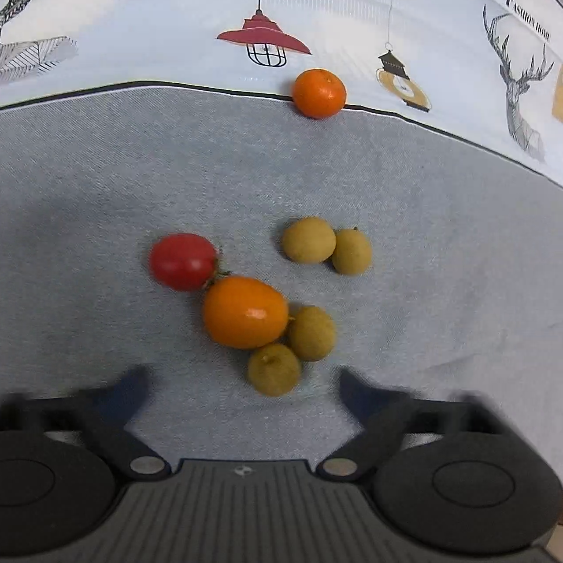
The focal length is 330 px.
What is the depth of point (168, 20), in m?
0.19
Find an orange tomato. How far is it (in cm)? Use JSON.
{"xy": [245, 312], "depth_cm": 14.4}
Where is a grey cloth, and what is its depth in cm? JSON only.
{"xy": [35, 208], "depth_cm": 15.1}
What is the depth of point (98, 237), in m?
0.16
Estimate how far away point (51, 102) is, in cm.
16.2
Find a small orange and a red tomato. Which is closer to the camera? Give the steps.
Small orange: pixel (319, 94), depth ≈ 18.3 cm
Red tomato: pixel (183, 261), depth ≈ 14.8 cm
Comparison: 14.8 < 18.3
Answer: red tomato
